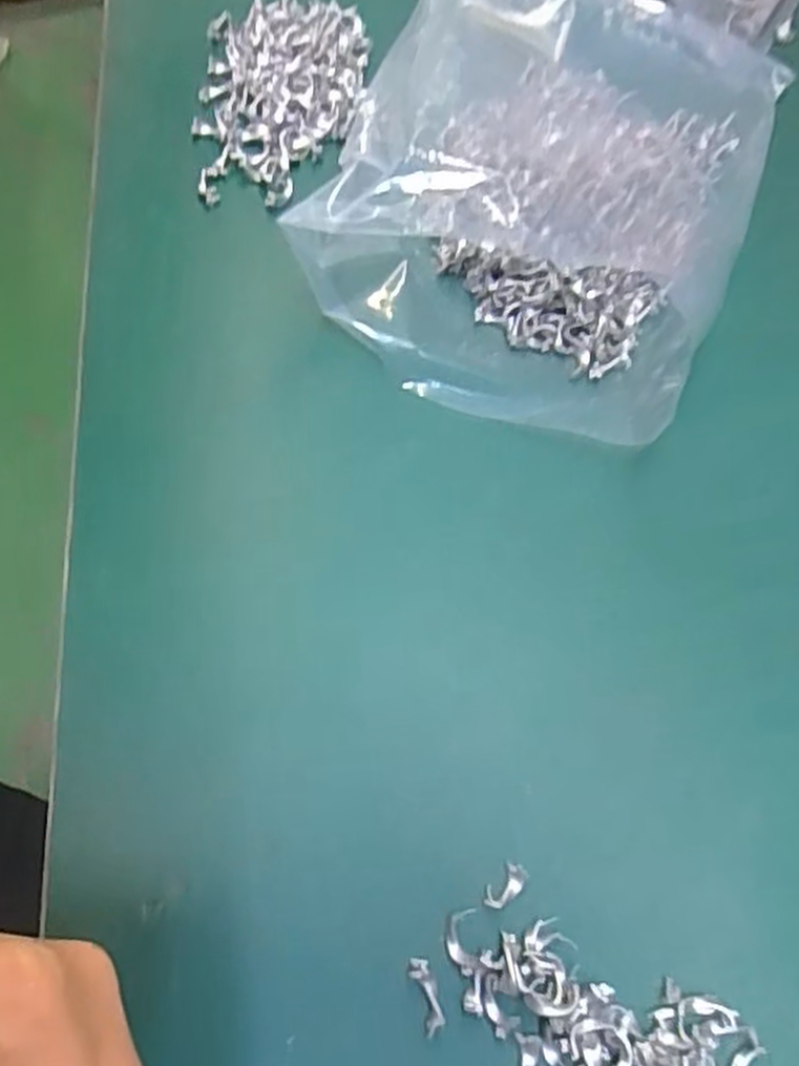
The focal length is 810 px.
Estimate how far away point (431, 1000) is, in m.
0.273
